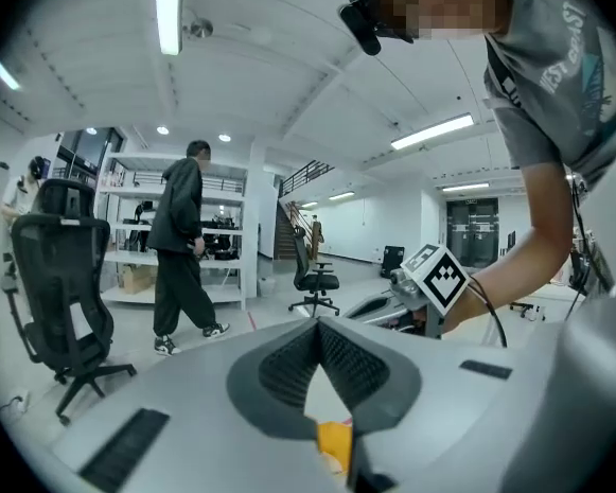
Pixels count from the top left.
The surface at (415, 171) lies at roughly 3604 millimetres from the camera.
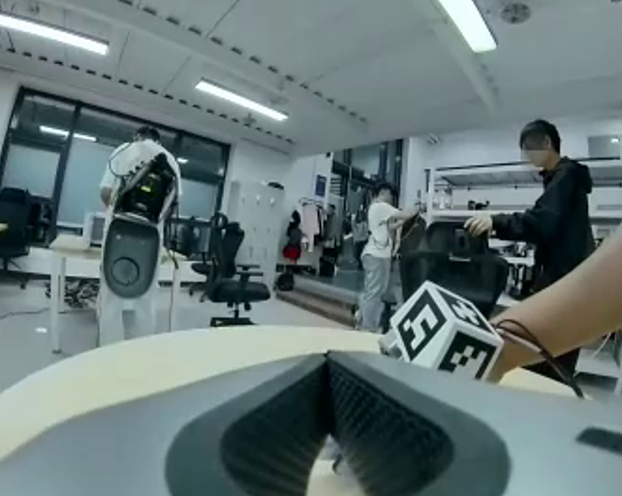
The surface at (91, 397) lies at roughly 360 millimetres from the camera.
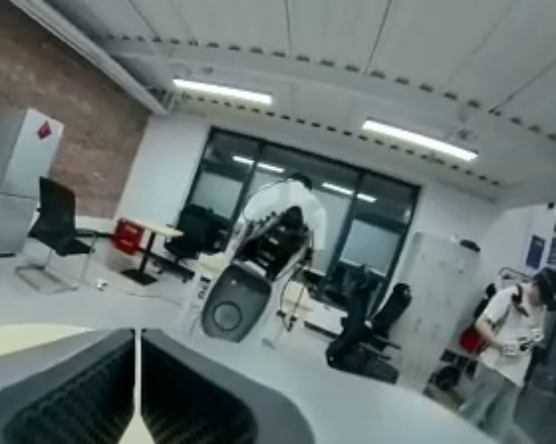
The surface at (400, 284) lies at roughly 4320 millimetres from the camera.
